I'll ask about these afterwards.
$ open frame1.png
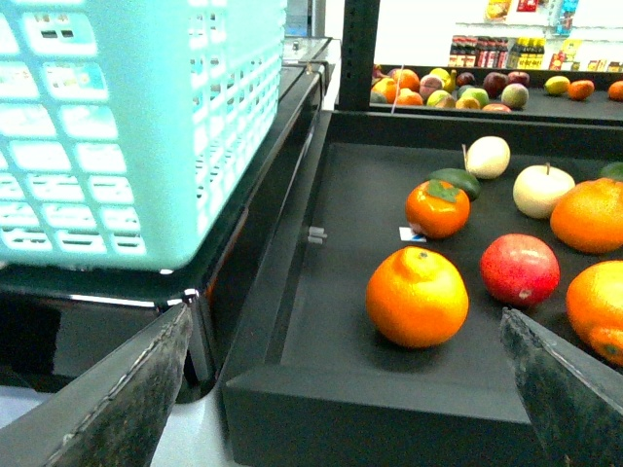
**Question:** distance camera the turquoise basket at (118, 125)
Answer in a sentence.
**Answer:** Judging by eye, the turquoise basket at (118, 125) is 0.142 meters from the camera.

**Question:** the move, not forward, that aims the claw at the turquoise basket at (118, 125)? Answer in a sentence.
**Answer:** Before approaching the turquoise basket at (118, 125), the arm must first move 0.080 meters left and 0.034 meters up.

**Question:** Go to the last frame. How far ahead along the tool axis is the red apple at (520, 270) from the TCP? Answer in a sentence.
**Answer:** The gripper's remaining advance to be level with the red apple at (520, 270) is 0.247 meters.

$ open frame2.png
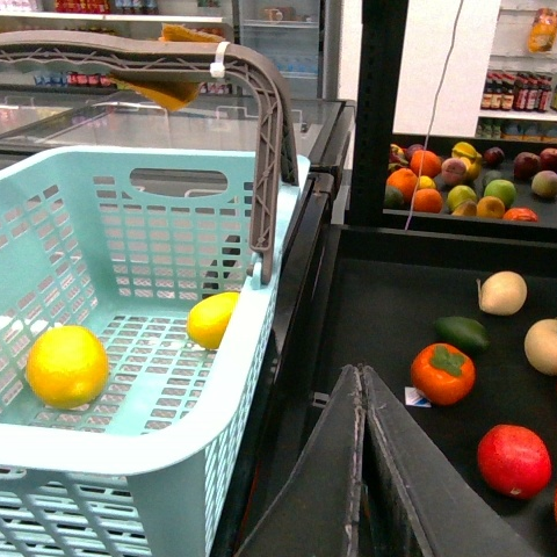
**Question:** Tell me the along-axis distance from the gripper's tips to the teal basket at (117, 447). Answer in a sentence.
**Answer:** Along where the gripper points, the separation between its tips and the teal basket at (117, 447) is 0.035 meters.

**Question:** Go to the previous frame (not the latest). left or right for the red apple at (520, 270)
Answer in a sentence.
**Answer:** The red apple at (520, 270) lies to the gripper's right.

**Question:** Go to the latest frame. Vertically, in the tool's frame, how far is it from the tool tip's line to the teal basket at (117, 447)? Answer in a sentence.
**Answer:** To line the gripper up with the teal basket at (117, 447) in its own frame, it must move 0.063 meters down.

